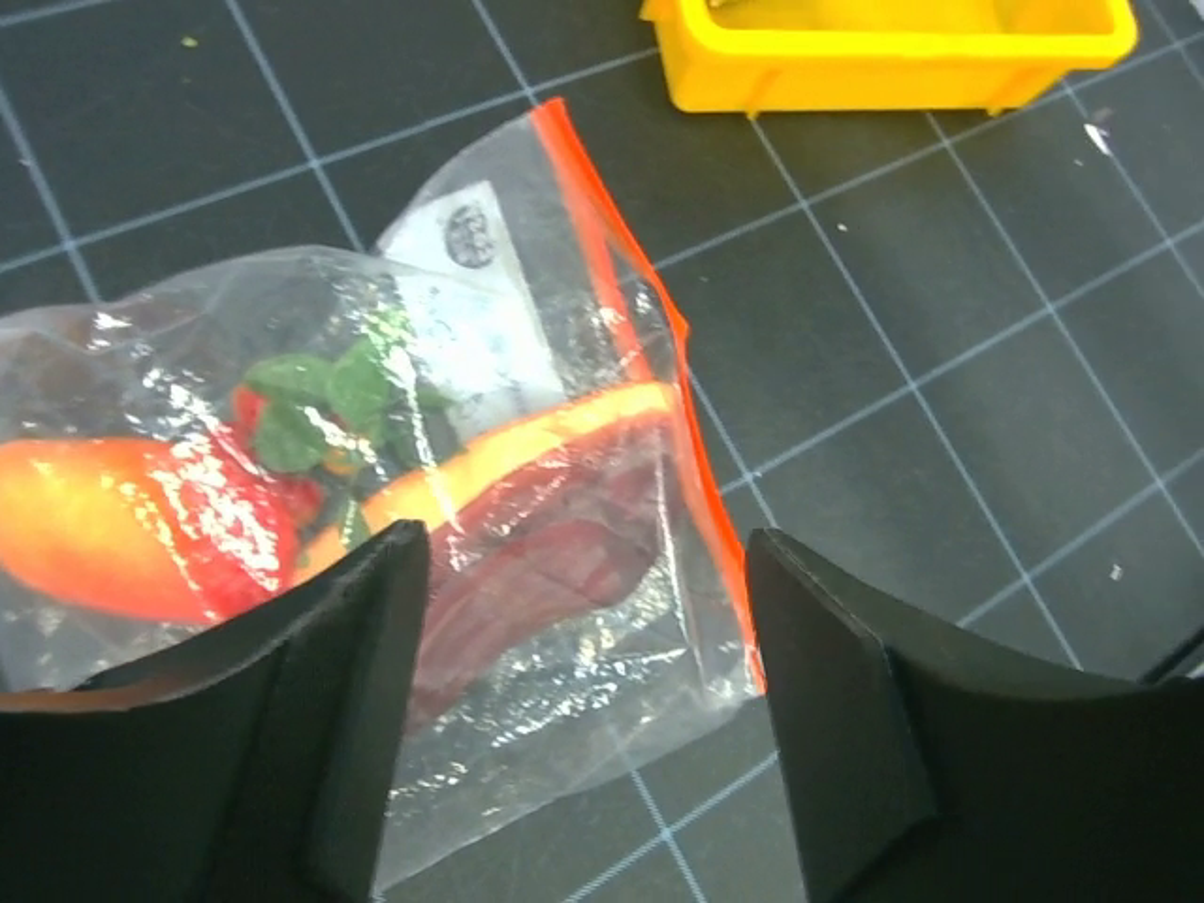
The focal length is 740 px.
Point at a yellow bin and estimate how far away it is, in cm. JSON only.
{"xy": [749, 57], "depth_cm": 32.3}
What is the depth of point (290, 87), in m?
0.33
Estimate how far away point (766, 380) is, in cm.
35.0
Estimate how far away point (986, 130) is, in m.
0.42
